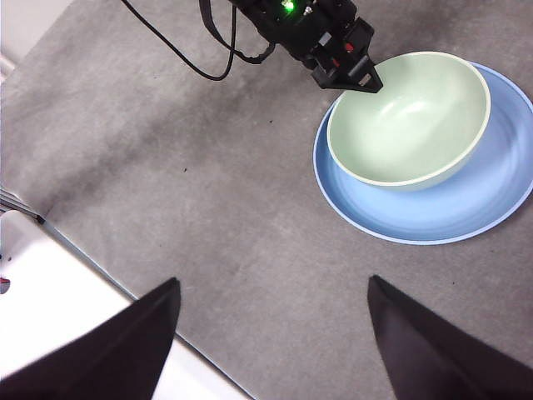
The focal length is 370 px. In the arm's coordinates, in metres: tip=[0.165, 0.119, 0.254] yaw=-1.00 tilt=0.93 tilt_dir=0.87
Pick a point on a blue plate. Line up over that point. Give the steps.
Blue plate: pixel (461, 207)
Where the gripper would land: (374, 360)
Offset right in the picture ≈ 0.093 m
Offset up in the picture ≈ 0.124 m
Picture right, in the arm's axes = (cos(yaw), sin(yaw)) = (cos(-1.00), sin(-1.00)) = (0.540, -0.841)
Picture up, in the arm's axes = (-sin(yaw), cos(yaw)) = (0.841, 0.540)
Move = offset right × picture right + offset up × picture up = 0.093 × (0.540, -0.841) + 0.124 × (0.841, 0.540) = (0.155, -0.011) m
Target = tip + move = (0.165, 0.119) + (0.155, -0.011) = (0.320, 0.108) m
Length of the move = √(0.155² + (-0.011)²) = 0.155 m
Already lined up (within 0.02 m)? 0.155 ≥ 0.02, so no
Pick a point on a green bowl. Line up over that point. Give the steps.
Green bowl: pixel (405, 137)
Where the gripper would land: (374, 360)
Offset right in the picture ≈ 0.058 m
Offset up in the picture ≈ 0.204 m
Picture right, in the arm's axes = (cos(yaw), sin(yaw)) = (cos(-1.00), sin(-1.00)) = (0.540, -0.841)
Picture up, in the arm's axes = (-sin(yaw), cos(yaw)) = (0.841, 0.540)
Move = offset right × picture right + offset up × picture up = 0.058 × (0.540, -0.841) + 0.204 × (0.841, 0.540) = (0.203, 0.061) m
Target = tip + move = (0.165, 0.119) + (0.203, 0.061) = (0.368, 0.180) m
Length of the move = √(0.203² + 0.061²) = 0.212 m
Already lined up (within 0.02 m)? 0.212 ≥ 0.02, so no
